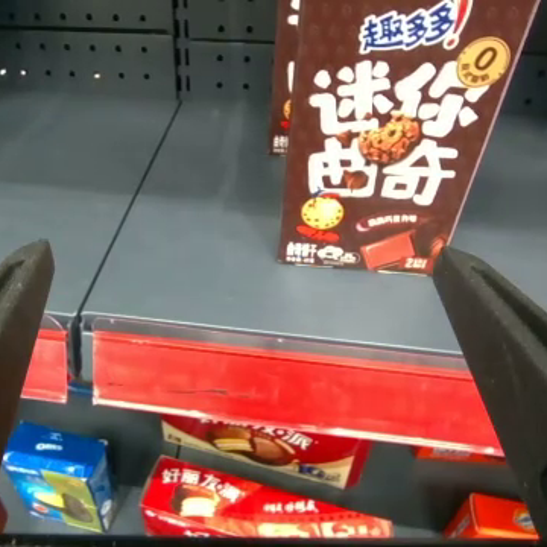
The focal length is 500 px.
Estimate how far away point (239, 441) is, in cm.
60.4
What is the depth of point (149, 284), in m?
0.281
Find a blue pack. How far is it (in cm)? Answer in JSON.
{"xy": [53, 462], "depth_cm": 49.7}
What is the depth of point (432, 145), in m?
0.231
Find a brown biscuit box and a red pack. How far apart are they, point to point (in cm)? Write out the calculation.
Brown biscuit box: at (404, 63), depth ≈ 20.9 cm
Red pack: at (324, 458), depth ≈ 57.5 cm
Difference across the image ≈ 31.0 cm
Depth difference = 57.5 - 20.9 = 36.6 cm
Total distance = √(difference across the image² + depth difference²) = √(31.0² + 36.6²) = 48.0 cm
